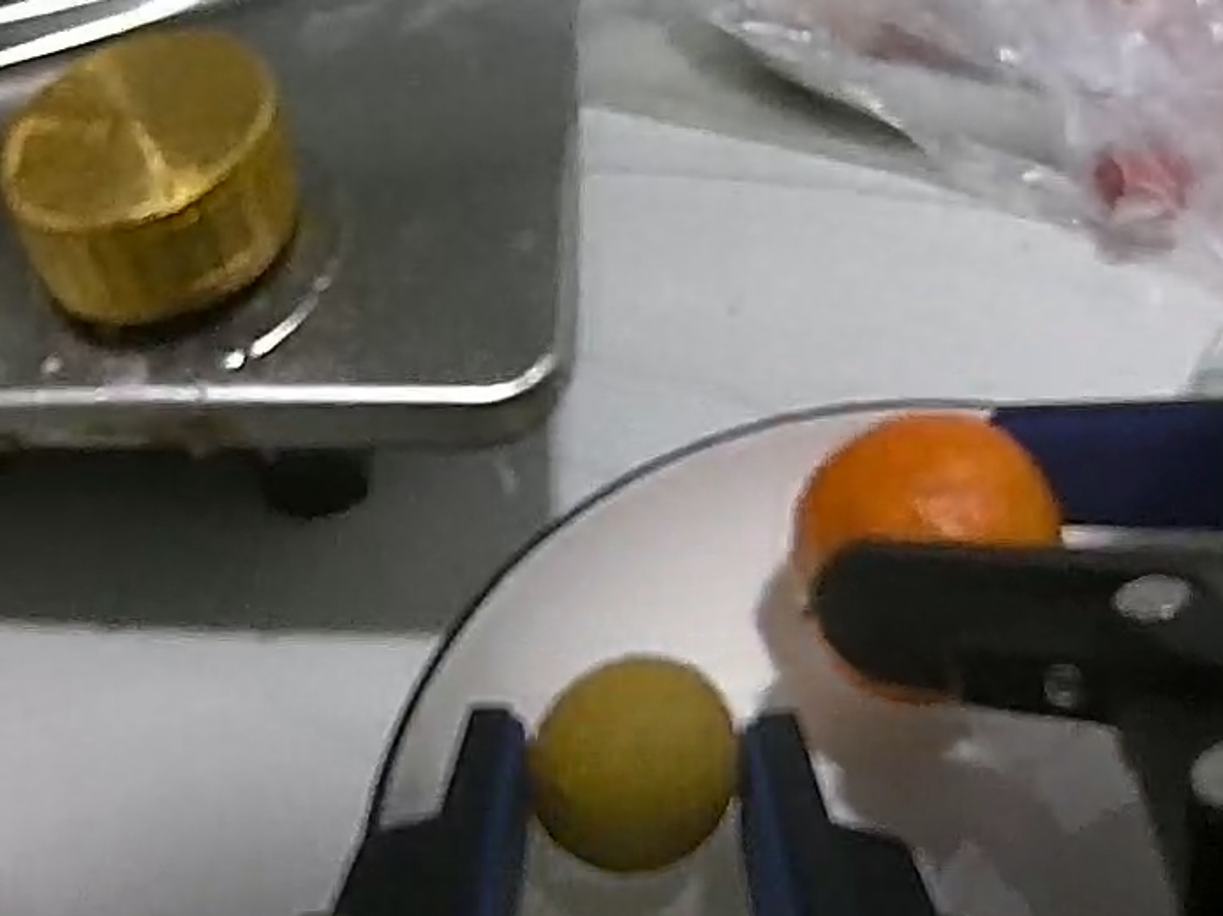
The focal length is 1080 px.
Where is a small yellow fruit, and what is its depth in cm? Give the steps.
Location: (635, 751)
Edge pixels: (633, 657), (633, 872)
Size in the image = 872 − 657 = 215 px
Real size ≈ 2.3 cm
Depth = focal length × real size / size in the image = 1080 × 2.3 / 215 = 11.6 cm
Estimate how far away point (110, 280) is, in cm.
12.1
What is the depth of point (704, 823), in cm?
11.1
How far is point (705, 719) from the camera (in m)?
0.114
